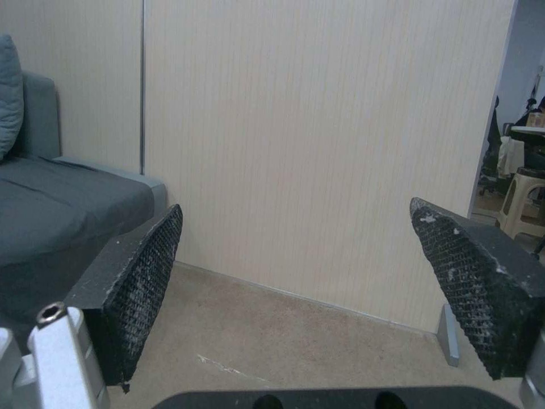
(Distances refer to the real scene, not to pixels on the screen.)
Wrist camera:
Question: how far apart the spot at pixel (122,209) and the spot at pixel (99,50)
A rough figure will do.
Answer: 56 cm.

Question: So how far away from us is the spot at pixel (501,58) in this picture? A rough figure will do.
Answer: 84 cm.

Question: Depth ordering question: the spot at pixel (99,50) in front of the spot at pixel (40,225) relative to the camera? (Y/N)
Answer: N.

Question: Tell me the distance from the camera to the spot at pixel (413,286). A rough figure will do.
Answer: 103 cm.

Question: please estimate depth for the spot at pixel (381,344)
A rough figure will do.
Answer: 97 cm.

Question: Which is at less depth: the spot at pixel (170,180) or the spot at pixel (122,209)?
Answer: The spot at pixel (122,209).

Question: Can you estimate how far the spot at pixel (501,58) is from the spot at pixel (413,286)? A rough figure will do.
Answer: 62 cm.

